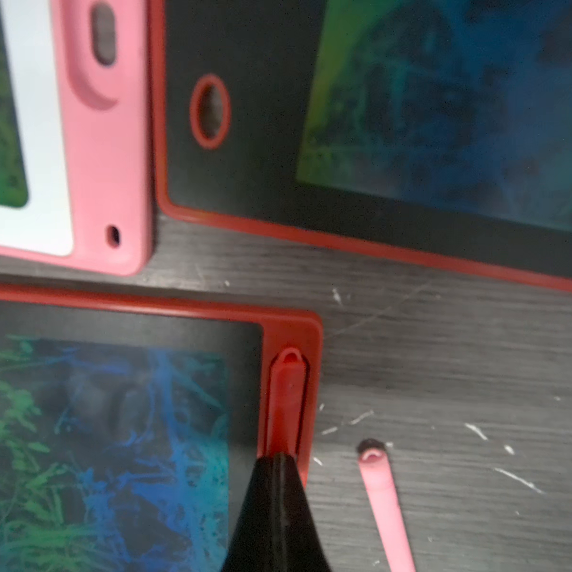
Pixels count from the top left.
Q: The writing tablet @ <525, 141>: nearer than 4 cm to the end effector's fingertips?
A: no
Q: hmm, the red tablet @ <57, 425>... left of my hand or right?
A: Left, that's it.
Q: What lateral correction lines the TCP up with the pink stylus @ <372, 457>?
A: For the pink stylus @ <372, 457>: 2.6 cm right.
